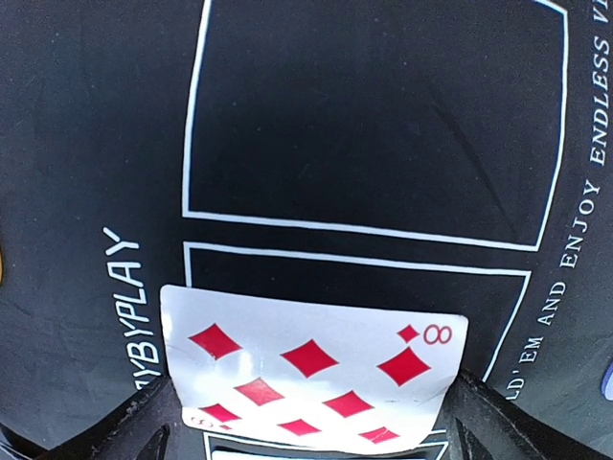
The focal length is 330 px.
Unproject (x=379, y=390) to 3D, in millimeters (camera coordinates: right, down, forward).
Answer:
(21, 47, 85)

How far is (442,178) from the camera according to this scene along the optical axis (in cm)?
7.2

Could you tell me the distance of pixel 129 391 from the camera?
0.09m

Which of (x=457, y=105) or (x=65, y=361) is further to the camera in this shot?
(x=65, y=361)

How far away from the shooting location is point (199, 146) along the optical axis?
0.07 metres

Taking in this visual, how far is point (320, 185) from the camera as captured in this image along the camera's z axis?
0.07 m

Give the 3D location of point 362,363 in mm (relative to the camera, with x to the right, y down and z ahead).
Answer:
(15, 37, 83)

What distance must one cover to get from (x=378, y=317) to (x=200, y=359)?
5.1cm

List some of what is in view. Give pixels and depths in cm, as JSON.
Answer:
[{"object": "black mat", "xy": [364, 115], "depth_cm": 6.8}]

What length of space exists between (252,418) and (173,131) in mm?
85

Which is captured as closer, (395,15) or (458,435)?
(395,15)

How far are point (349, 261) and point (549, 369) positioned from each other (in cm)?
9.3

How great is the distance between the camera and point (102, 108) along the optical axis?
6.7 cm

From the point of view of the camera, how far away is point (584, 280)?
0.265 ft

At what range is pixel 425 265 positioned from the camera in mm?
79

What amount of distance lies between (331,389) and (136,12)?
112mm

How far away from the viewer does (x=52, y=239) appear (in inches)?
3.05
